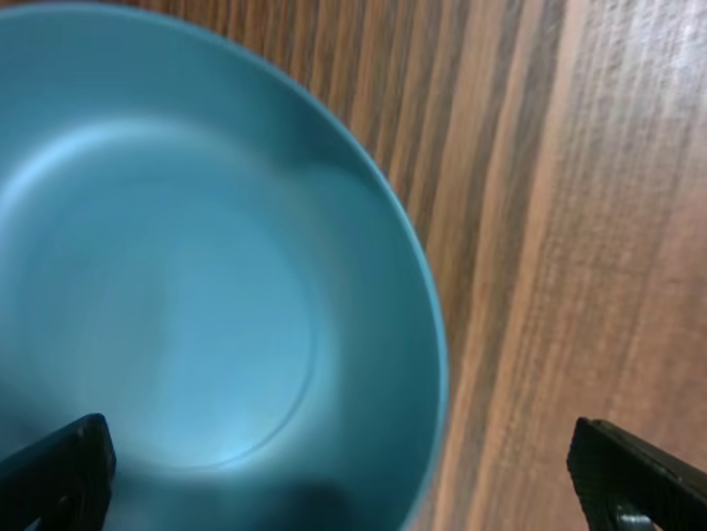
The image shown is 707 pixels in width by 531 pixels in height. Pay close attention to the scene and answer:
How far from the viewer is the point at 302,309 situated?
0.573ft

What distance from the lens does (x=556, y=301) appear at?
6.65 inches

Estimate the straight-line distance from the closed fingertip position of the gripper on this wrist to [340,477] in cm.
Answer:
8.8

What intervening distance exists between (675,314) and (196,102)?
17.8 cm

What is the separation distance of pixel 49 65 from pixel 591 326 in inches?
7.71

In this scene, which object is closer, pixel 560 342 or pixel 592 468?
pixel 592 468

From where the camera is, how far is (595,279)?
166mm

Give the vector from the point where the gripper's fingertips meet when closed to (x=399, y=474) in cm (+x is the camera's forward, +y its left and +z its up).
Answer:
(5.5, -1.5, -3.1)

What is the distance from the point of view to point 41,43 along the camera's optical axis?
135mm

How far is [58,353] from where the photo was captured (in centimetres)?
18.5

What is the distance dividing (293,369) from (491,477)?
0.282 ft

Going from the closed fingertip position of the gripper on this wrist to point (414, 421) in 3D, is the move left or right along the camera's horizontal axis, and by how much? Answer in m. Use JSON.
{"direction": "right", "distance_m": 0.019}

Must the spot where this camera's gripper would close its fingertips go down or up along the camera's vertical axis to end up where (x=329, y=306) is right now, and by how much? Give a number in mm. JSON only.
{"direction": "up", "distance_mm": 20}

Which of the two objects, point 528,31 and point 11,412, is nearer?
point 528,31

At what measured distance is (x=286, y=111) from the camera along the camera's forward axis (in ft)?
0.468

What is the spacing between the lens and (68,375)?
0.186 meters

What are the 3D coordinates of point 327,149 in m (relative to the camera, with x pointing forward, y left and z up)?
(0.145, 0.008, 0.035)

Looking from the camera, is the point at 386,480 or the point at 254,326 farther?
the point at 254,326

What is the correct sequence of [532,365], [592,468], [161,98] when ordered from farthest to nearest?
[532,365] > [161,98] > [592,468]

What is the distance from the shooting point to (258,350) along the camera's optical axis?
180 mm

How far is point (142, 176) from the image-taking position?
170mm

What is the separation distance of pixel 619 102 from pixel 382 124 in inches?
3.09

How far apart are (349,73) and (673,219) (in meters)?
0.121

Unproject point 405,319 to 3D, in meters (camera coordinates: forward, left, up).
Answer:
(0.152, -0.017, -0.017)

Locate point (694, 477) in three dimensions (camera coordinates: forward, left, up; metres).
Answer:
(0.068, -0.049, -0.030)

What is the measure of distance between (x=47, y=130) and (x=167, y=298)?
0.229 feet

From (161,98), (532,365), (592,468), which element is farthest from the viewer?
(532,365)
